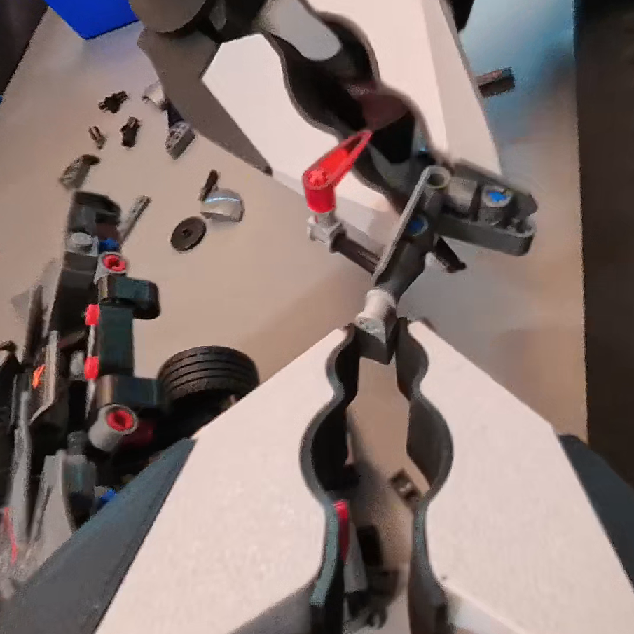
### What's the camera depth reading for pixel x=433, y=223 in centimeters?
About 14.2 centimetres.

### Give the depth of pixel x=115, y=581 relative to the camera. Answer in centimeters.
About 7.0 centimetres.

### Tell me how far into the scene pixel x=371, y=356 sits, measured from the camera. Answer in centimeters.
About 13.6 centimetres.

### Find the depth of pixel x=555, y=550. Answer in centimeters.
About 6.8 centimetres.

### From where this photo was taken, how far away is pixel x=179, y=136 in centimeters?
About 40.2 centimetres.

### Give the depth of pixel x=592, y=417 relative to the camera. Answer in centimeters.
About 18.5 centimetres.

### How far away does pixel x=77, y=382 sit from the point where this was shot in centimeters?
About 14.4 centimetres.

### Compute the norm of the vector from pixel x=371, y=356 to pixel x=592, y=417. Answer in centimeters.
About 9.9 centimetres.

